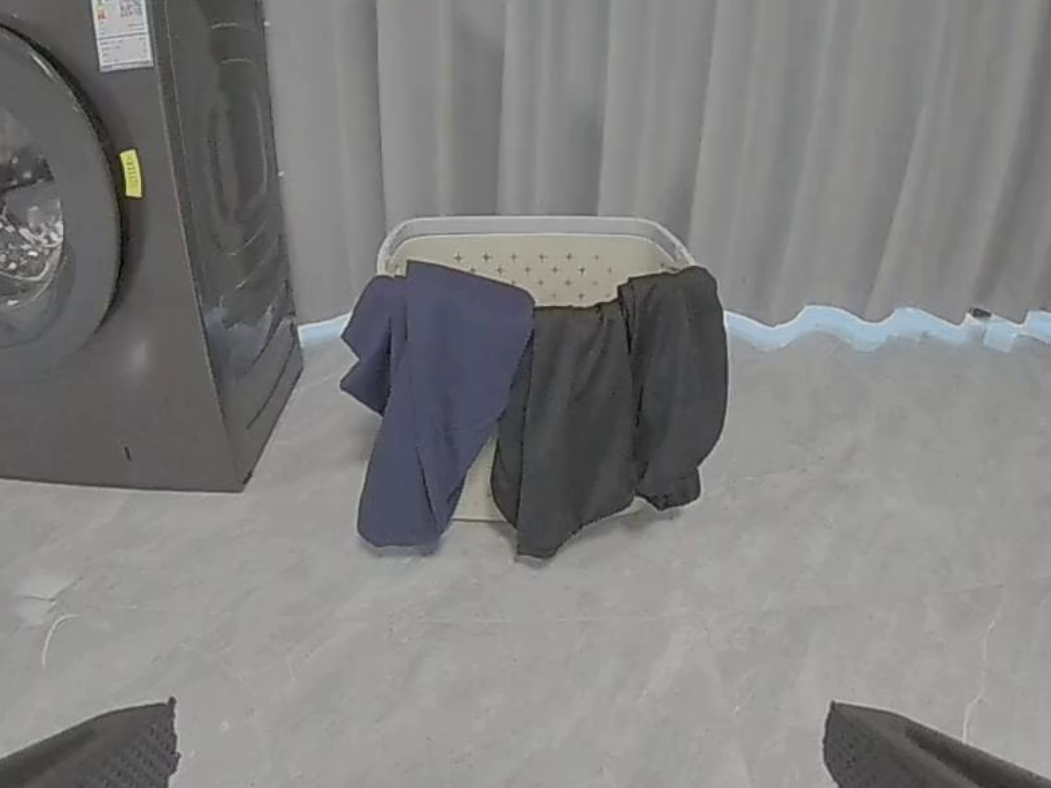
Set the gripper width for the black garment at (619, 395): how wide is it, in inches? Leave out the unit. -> 11
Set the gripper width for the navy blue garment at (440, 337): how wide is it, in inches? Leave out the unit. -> 7
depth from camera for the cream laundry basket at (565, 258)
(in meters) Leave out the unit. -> 1.01
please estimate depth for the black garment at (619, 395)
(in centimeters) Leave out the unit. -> 79
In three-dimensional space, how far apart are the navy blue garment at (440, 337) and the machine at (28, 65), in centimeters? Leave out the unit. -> 56
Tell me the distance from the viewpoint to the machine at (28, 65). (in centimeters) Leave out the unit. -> 67
